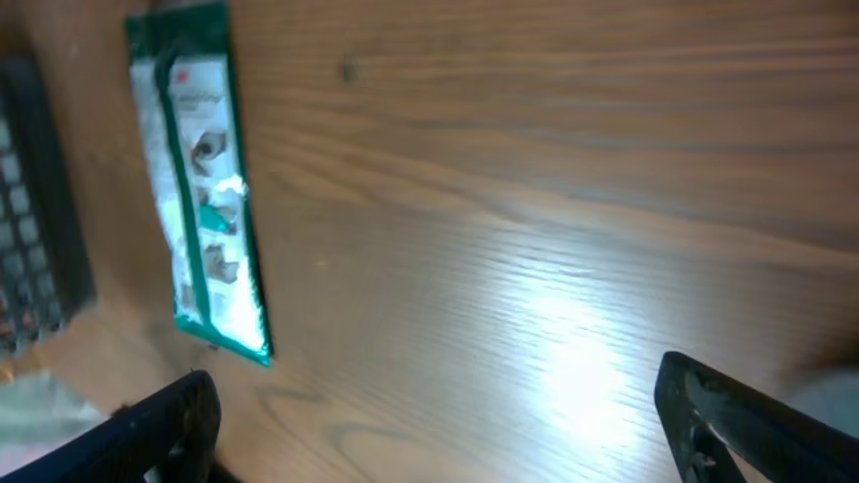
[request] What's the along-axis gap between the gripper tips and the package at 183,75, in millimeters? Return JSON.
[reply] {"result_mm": 279}
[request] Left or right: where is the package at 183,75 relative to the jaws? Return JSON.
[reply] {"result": "left"}
